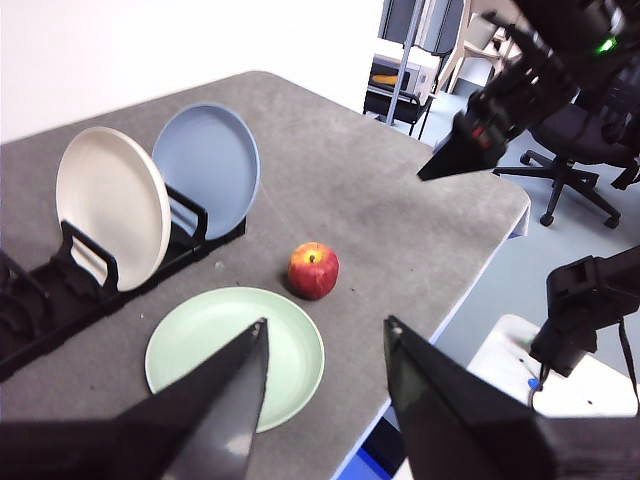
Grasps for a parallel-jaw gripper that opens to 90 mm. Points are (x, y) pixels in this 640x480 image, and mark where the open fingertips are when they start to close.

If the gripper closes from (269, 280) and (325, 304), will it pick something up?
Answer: No

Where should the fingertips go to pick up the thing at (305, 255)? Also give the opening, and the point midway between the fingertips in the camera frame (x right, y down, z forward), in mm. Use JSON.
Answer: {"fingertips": [[280, 267], [344, 277]], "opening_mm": 89, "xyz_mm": [-20, 43, 624]}

